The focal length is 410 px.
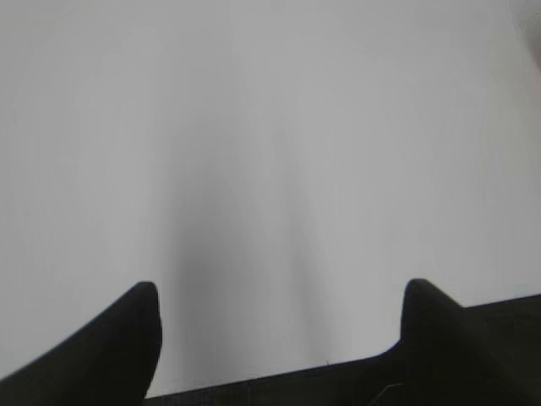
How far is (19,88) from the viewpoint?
454 millimetres

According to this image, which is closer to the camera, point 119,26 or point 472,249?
point 472,249

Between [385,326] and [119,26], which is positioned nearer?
[385,326]

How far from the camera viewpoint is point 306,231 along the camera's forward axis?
1.245 ft

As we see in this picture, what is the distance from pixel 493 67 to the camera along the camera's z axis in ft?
1.371

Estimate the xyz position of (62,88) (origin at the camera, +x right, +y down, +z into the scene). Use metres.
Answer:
(-0.223, -0.108, 0.450)

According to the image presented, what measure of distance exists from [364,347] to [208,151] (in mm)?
228

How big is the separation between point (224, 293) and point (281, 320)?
0.179 feet

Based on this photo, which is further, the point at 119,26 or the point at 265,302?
the point at 119,26

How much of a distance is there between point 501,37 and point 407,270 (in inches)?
10.31

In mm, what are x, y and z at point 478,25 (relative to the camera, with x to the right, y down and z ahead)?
(216, -169, 434)

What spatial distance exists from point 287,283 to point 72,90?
0.307 metres

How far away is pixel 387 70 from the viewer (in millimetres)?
426

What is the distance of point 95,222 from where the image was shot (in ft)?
1.305

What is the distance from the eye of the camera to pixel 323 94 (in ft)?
1.389

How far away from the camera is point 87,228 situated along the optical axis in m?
0.396

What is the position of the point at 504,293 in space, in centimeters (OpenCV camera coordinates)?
(19.5, 8.7, 34.9)

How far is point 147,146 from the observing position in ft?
1.377

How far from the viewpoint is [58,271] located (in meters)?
0.385

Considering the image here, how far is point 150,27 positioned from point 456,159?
351mm

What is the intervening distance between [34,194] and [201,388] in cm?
24.6
